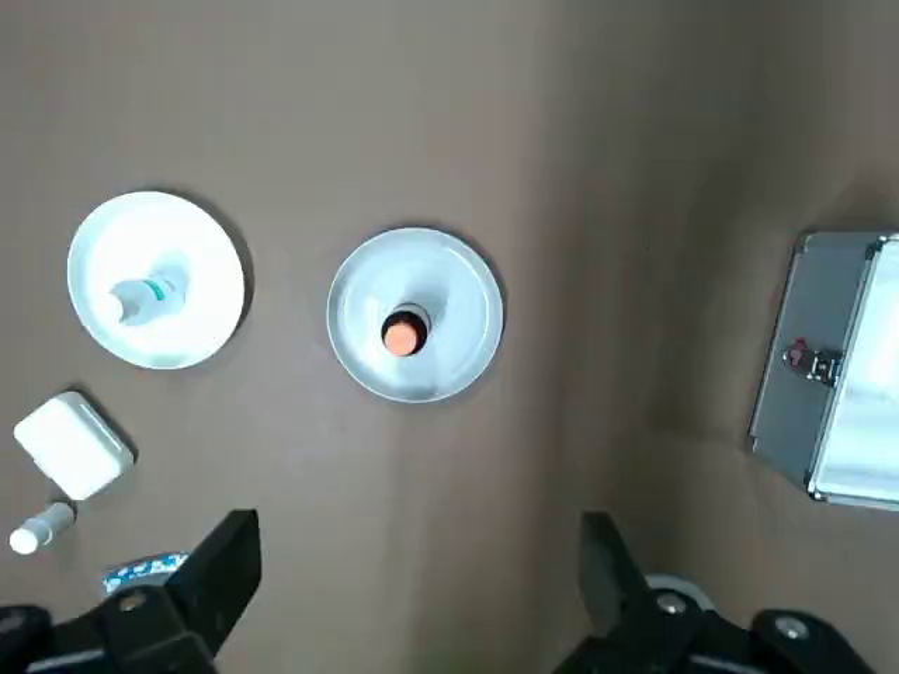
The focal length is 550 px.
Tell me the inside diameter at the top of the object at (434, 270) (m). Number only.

0.171

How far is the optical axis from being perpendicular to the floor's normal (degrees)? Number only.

80

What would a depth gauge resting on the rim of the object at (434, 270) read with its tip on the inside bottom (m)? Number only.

0.012

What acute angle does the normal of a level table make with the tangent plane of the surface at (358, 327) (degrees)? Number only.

83

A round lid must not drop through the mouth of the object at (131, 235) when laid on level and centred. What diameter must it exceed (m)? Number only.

0.167

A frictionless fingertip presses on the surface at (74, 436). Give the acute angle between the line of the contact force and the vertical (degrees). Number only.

5

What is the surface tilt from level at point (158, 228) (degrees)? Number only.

5

